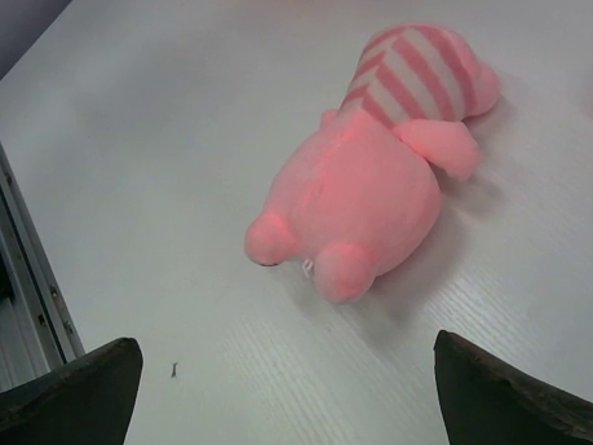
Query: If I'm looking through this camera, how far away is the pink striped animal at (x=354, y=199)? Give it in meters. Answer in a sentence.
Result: Relative to the camera, the pink striped animal at (x=354, y=199) sits at a depth of 0.304 m.
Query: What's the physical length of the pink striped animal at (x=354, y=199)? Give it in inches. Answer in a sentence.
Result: End to end, the pink striped animal at (x=354, y=199) spans about 6.7 in.
